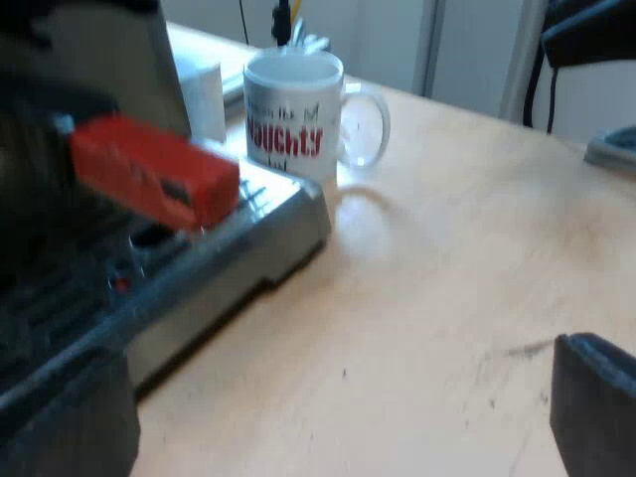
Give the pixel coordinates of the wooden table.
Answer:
(447, 298)

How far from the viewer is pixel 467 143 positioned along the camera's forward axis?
0.60 meters

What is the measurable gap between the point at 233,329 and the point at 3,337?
5.12 inches

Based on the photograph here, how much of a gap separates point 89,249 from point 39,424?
10.97 inches

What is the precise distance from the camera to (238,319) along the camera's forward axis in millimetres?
386

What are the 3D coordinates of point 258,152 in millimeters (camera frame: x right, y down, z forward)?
(-57, -85, 508)

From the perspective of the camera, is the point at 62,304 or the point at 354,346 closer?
the point at 62,304

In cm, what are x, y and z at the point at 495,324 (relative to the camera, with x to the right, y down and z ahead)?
(11.1, 4.6, 39.5)

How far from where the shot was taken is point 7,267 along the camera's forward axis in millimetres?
334

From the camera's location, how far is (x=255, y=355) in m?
0.36

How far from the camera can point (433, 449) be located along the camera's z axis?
0.32 meters

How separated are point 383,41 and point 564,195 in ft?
4.08

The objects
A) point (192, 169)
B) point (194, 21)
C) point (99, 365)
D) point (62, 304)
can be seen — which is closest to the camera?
point (99, 365)

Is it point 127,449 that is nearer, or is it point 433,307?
point 127,449

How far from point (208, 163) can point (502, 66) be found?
143.8cm

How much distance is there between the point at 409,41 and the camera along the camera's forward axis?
5.272 feet

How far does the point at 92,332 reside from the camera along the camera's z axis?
0.30m

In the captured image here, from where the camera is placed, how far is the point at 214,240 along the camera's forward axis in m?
0.36
